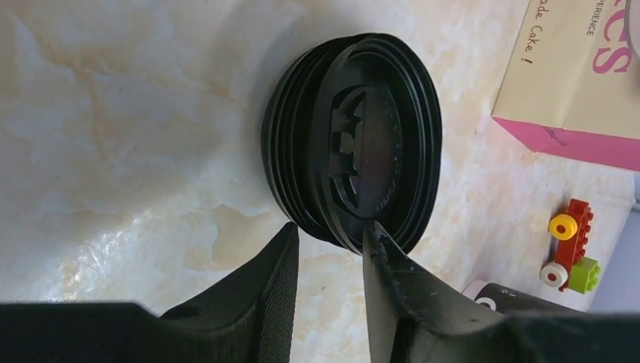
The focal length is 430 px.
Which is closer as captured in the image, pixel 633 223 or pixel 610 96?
pixel 610 96

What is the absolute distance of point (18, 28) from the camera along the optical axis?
12.0cm

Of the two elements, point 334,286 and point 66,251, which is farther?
point 334,286

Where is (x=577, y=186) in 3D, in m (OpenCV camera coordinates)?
(0.324, 0.006, 0.523)

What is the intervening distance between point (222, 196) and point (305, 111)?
0.053m

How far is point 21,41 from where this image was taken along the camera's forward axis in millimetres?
122

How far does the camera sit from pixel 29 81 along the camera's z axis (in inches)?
4.93

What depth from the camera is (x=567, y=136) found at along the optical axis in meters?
0.298

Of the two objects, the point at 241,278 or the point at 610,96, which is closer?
the point at 241,278

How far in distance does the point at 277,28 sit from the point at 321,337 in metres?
0.173

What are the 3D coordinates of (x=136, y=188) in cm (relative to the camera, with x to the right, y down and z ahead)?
(-6.6, 0.2, 15.5)

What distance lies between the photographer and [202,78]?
0.160m

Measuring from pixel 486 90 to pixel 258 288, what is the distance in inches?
10.73

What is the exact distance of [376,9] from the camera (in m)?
0.211

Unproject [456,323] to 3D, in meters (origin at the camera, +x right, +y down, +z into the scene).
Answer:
(0.022, 0.022, 0.067)

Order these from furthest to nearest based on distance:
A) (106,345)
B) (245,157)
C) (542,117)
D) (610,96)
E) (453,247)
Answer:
(453,247), (542,117), (610,96), (245,157), (106,345)

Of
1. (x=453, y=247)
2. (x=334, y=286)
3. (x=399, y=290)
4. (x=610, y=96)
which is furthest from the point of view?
(x=453, y=247)

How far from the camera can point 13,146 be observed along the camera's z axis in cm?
12.7

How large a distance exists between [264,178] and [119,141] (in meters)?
0.065

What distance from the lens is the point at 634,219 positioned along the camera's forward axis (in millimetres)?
853

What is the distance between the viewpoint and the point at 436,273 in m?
0.327

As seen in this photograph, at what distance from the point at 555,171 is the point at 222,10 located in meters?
0.422

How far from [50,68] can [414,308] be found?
12.5 cm
